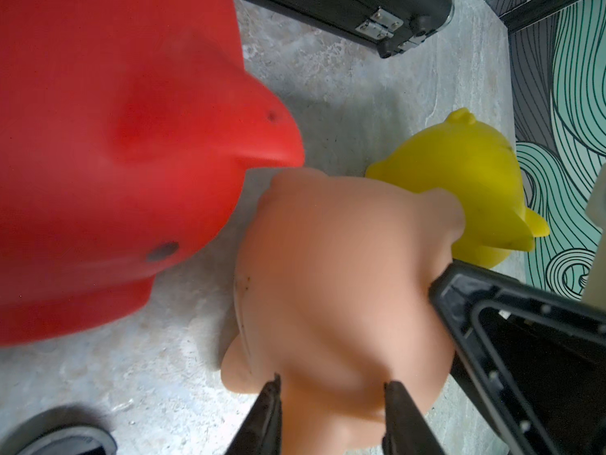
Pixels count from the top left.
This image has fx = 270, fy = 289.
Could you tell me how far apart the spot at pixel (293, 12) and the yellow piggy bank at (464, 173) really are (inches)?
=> It comes to 6.0 inches.
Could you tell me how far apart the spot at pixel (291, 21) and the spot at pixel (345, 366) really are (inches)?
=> It comes to 8.0 inches.
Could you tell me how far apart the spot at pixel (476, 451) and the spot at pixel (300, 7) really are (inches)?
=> It comes to 19.6 inches.
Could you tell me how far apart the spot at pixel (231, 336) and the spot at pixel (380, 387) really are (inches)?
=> It comes to 3.7 inches.
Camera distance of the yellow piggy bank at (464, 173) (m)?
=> Around 0.175 meters.
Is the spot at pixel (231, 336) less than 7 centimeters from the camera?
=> no
